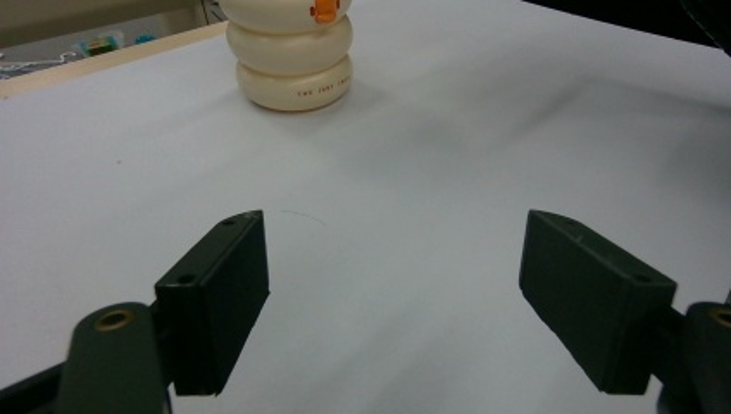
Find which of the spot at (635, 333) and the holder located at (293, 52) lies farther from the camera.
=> The holder located at (293, 52)
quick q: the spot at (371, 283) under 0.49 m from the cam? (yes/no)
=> Yes
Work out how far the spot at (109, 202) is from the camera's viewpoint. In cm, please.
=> 32.8 cm
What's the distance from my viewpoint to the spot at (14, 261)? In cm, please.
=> 29.5 cm
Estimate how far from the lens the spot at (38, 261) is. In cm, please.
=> 28.9 cm
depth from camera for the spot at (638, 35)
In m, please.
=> 0.331 m
